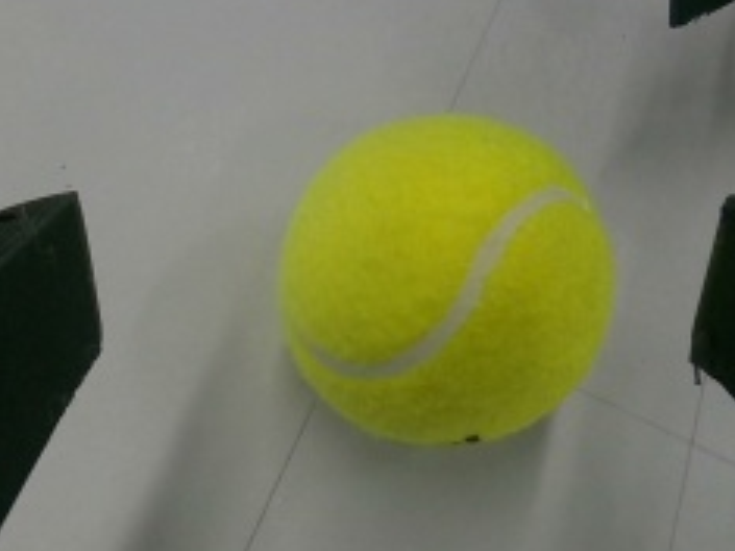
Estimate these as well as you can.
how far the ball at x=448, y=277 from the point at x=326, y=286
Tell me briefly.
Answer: Close to 0.021m.
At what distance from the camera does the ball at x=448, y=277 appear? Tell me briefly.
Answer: I'd say 0.108m.
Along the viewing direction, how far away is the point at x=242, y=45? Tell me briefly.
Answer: Estimated at 0.196m.
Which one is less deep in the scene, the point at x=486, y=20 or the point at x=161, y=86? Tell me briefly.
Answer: The point at x=161, y=86 is closest.
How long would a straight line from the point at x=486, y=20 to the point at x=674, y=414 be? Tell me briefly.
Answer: I'd say 0.132m.
